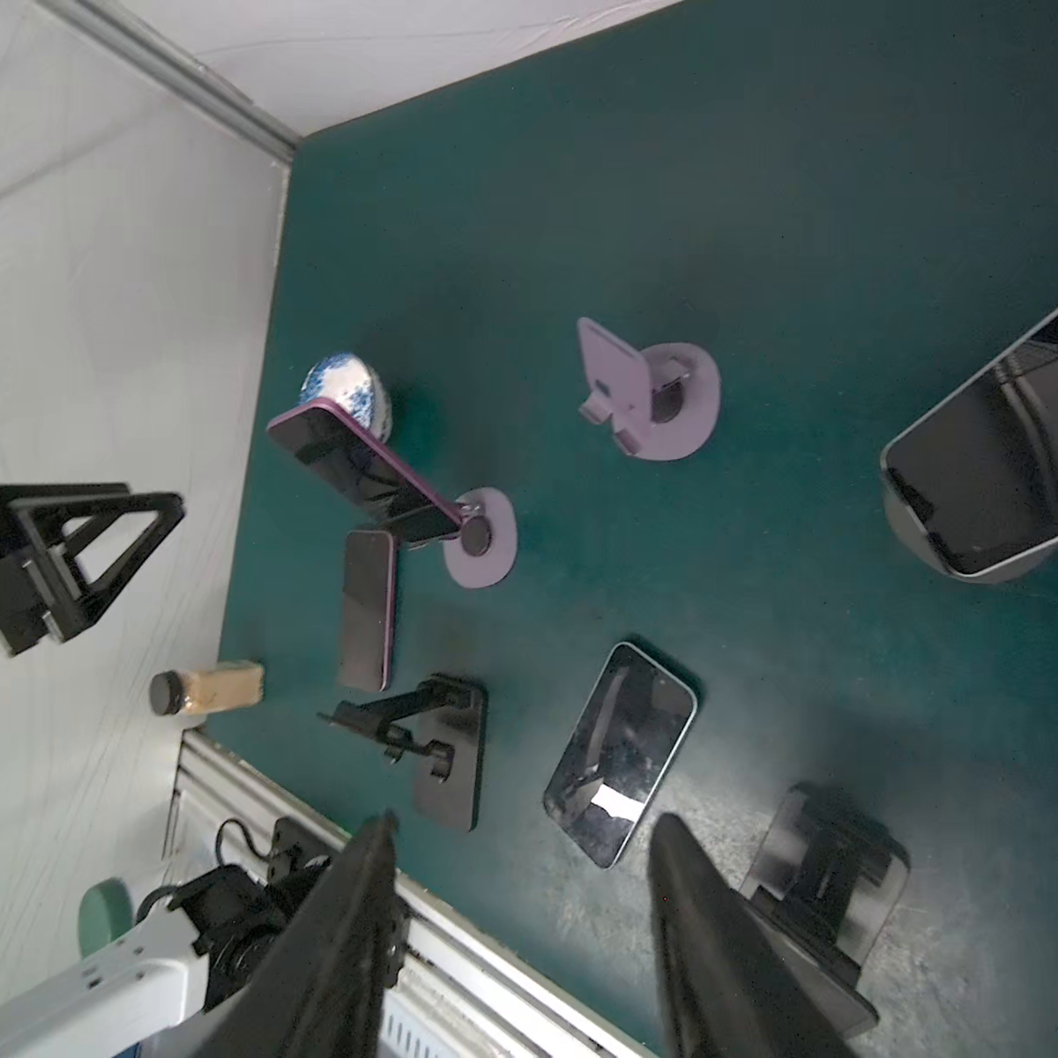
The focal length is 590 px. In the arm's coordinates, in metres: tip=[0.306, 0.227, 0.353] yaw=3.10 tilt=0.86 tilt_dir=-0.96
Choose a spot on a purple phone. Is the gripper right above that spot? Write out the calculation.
Purple phone: at (316, 431)
Where the gripper would land: (834, 694)
Offset right in the image ≈ -0.269 m
Offset up in the image ≈ 0.157 m
Image right, in the arm's axes = (cos(yaw), sin(yaw)) = (cos(3.10), sin(3.10)) = (-0.999, 0.042)
Image up, in the arm's axes = (-sin(yaw), cos(yaw)) = (-0.042, -0.999)
Move = offset right · image right + offset up · image up = -0.269 · (-0.999, 0.042) + 0.157 · (-0.042, -0.999) = (0.262, -0.168) m
New position = tip + move = (0.306, 0.227) + (0.262, -0.168) = (0.568, 0.059) m
Distance to move = √(0.262² + (-0.168)²) = 0.311 m
Lined up (within 0.02 m)? 0.311 ≥ 0.02, so no
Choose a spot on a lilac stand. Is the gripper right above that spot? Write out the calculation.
Lilac stand: at (675, 402)
Where the gripper would land: (834, 694)
Offset right in the image ≈ -0.087 m
Offset up in the image ≈ 0.193 m
Image right, in the arm's axes = (cos(yaw), sin(yaw)) = (cos(3.10), sin(3.10)) = (-0.999, 0.042)
Image up, in the arm's axes = (-sin(yaw), cos(yaw)) = (-0.042, -0.999)
Move = offset right · image right + offset up · image up = -0.087 · (-0.999, 0.042) + 0.193 · (-0.042, -0.999) = (0.079, -0.196) m
New position = tip + move = (0.306, 0.227) + (0.079, -0.196) = (0.385, 0.031) m
Distance to move = √(0.079² + (-0.196)²) = 0.211 m
Lined up (within 0.02 m)? 0.211 ≥ 0.02, so no
